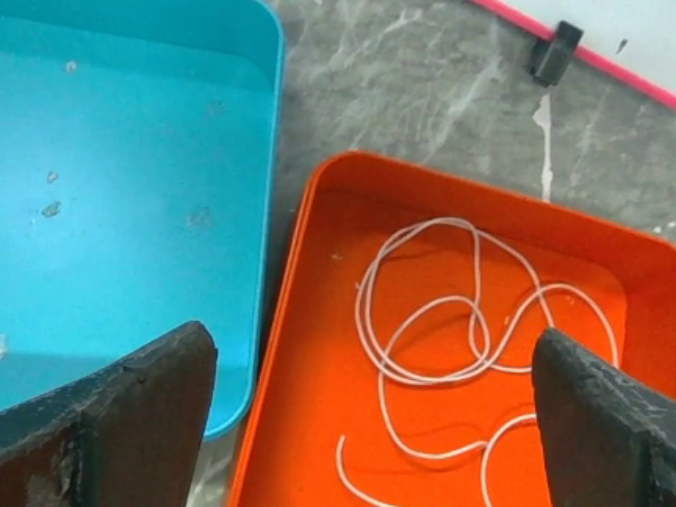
What's the depth to the surface at 453,327?
329mm
how far the surface at 453,327 from the surface at 39,388
185mm
Hey, which is nearer the camera, the surface at 454,171 or the surface at 39,388?
the surface at 39,388
Depth reading at the surface at 127,482?
105mm
Find the distance between the surface at 127,482 and the surface at 584,421.
71mm
Which is at a greater distance from the camera, the surface at 584,421 or the surface at 74,174?
the surface at 74,174
Tell me the distance from the camera to the surface at 215,457.
297mm
How far do you reckon the surface at 74,174 is from the surface at 215,457?
141mm
